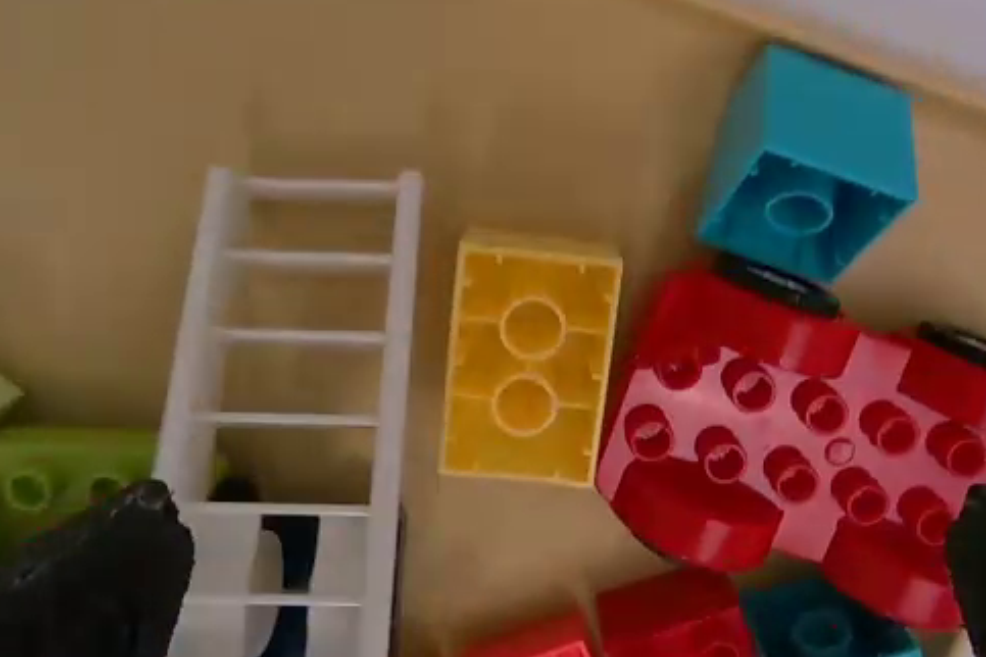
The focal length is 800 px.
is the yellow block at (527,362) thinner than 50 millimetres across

Yes.

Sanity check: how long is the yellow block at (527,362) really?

~50 millimetres.

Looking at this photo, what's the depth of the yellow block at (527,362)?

~164 millimetres.

